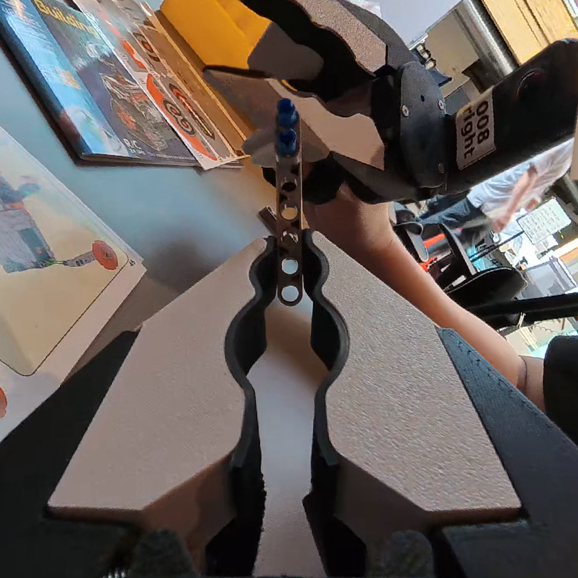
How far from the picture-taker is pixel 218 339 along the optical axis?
0.094 m

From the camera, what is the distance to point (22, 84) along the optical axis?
244mm

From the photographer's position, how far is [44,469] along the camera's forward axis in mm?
71

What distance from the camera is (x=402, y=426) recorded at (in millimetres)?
76

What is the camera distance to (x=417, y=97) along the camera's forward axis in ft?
0.887

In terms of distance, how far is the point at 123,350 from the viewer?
0.301 feet

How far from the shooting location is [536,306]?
3.434ft

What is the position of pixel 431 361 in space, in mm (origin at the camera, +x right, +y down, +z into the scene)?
(26, 13, 88)

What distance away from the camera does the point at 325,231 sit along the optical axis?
33.9 centimetres

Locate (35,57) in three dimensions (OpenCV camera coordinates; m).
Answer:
(-0.131, -0.121, 0.251)

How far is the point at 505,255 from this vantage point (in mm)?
4303

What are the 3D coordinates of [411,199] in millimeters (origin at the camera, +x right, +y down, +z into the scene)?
(69, -50, 266)
